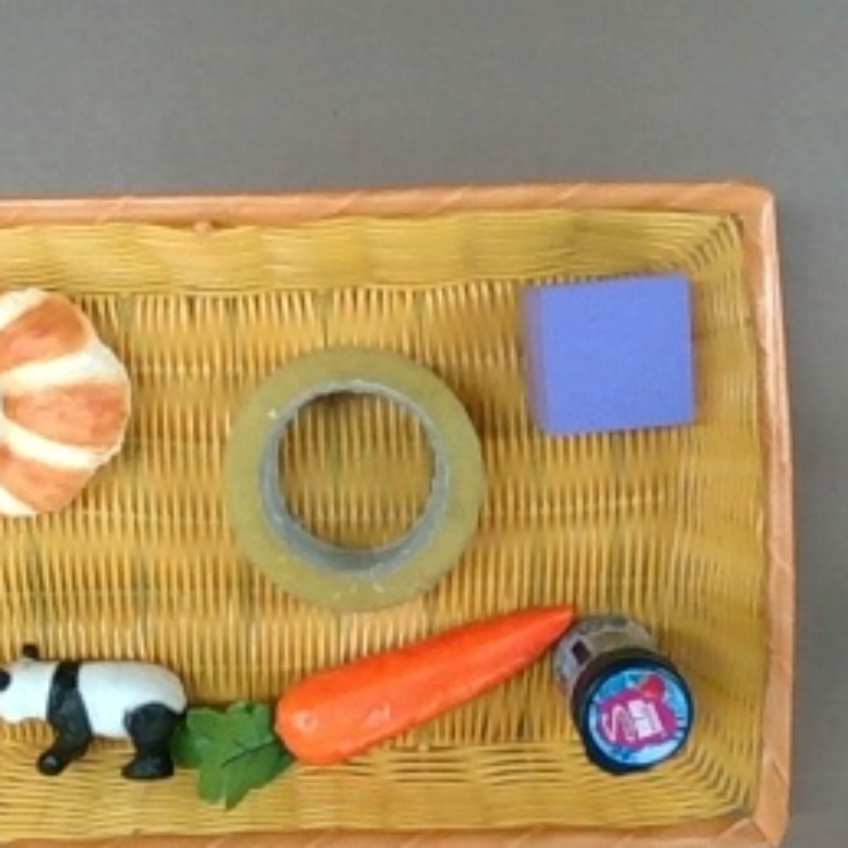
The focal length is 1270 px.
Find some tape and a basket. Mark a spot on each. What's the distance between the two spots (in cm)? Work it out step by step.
Tape: at (322, 571), depth: about 54.8 cm
Basket: at (663, 528), depth: about 58.5 cm
Gap across the image: about 15.6 cm
Depth gap = 58.5 - 54.8 = 3.7 cm
Distance = sqrt(gap across the image^2 + depth gap^2) = sqrt(15.6^2 + 3.7^2) = 16.0 cm
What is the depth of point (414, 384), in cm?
53.1
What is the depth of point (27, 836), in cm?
55.2
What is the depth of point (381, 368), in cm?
53.2
